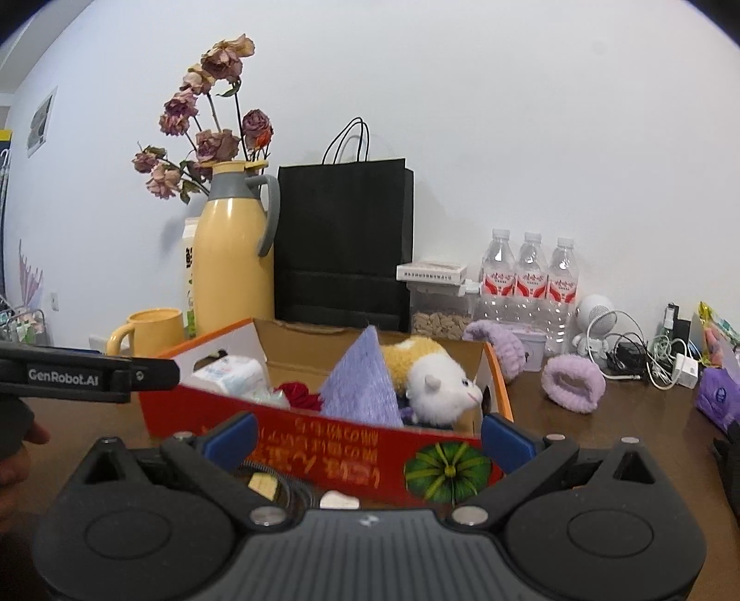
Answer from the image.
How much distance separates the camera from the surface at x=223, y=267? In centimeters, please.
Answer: Close to 46.9 centimeters.
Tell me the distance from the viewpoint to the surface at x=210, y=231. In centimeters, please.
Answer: It's roughly 46.1 centimeters from the lens.
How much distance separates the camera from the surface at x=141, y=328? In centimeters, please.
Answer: That's 41.3 centimeters.
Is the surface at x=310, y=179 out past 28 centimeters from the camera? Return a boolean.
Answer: True
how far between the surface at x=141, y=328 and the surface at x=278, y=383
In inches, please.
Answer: It's about 8.7 inches.
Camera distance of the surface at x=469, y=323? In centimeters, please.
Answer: Around 52.4 centimeters.
